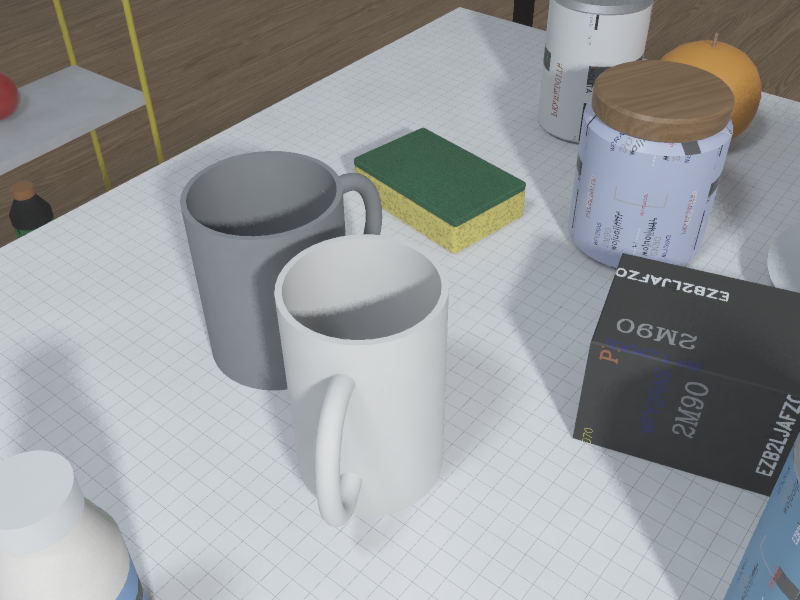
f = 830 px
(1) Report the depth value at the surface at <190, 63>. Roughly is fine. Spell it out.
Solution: two hundred eighty-seven centimetres
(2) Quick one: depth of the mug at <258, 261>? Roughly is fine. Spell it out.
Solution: forty centimetres
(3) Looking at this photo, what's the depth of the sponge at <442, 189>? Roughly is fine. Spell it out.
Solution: fifty-six centimetres
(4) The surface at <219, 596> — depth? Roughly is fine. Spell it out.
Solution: thirty-six centimetres
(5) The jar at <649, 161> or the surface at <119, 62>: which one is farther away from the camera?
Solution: the surface at <119, 62>
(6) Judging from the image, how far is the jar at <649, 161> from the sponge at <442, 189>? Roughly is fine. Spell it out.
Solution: fourteen centimetres
